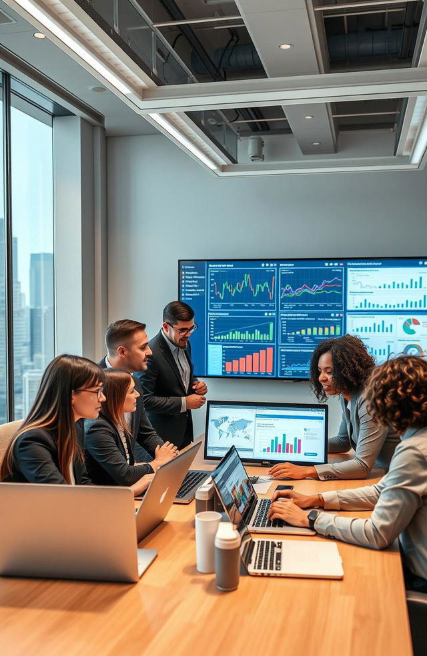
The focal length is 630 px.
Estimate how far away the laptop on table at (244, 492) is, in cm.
206.1
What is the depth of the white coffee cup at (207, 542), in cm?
172.5
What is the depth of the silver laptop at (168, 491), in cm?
197.0
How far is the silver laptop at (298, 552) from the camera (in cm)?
181.1
